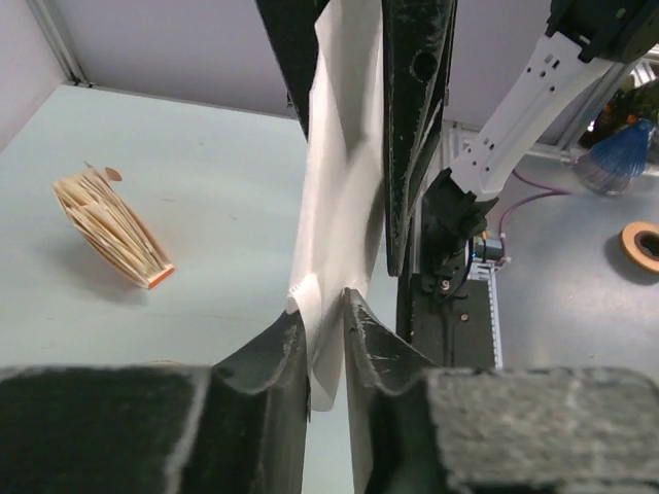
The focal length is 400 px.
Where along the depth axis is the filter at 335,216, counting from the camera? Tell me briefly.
The estimated depth of the filter at 335,216 from the camera is 14.2 centimetres.
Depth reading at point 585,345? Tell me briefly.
Point 585,345 lies at roughly 57.8 centimetres from the camera.
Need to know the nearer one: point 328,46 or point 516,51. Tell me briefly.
Point 328,46 and point 516,51 differ in depth, and the closer of them is point 328,46.
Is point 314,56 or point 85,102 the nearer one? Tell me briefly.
Point 314,56 and point 85,102 differ in depth, and the closer of them is point 314,56.
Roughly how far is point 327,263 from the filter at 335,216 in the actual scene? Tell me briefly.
Between point 327,263 and the filter at 335,216, the distance is 1.7 centimetres.
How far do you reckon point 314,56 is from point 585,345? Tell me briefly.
A straight line from point 314,56 to point 585,345 would be 60.9 centimetres long.
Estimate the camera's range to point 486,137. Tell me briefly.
In this image, the depth of point 486,137 is roughly 48.0 centimetres.
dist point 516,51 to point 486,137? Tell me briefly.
The distance of point 516,51 from point 486,137 is about 32.9 centimetres.
